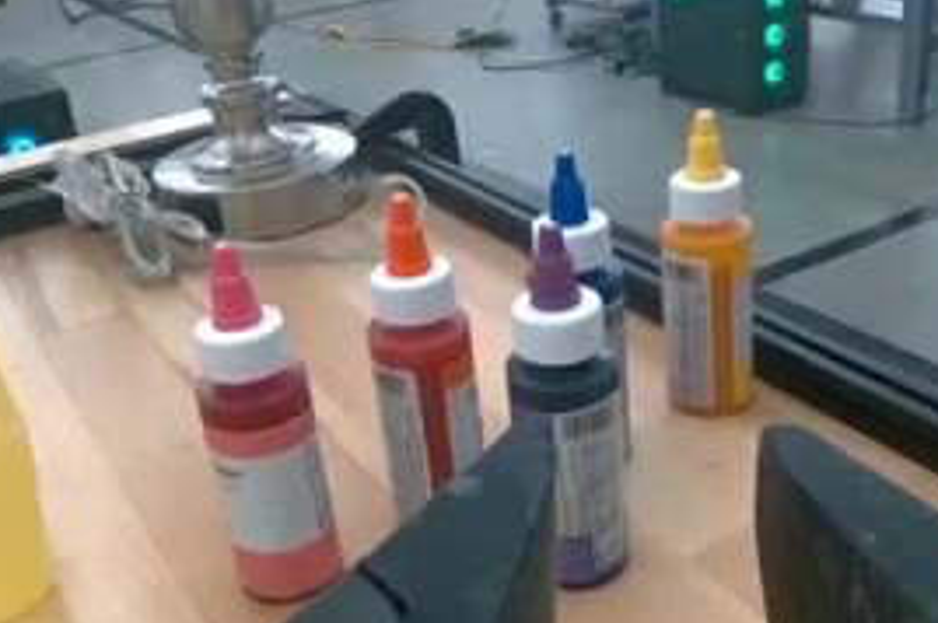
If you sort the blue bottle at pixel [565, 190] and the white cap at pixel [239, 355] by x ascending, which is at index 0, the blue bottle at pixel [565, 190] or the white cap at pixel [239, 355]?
the white cap

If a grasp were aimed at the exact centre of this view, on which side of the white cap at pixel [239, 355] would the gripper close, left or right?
right

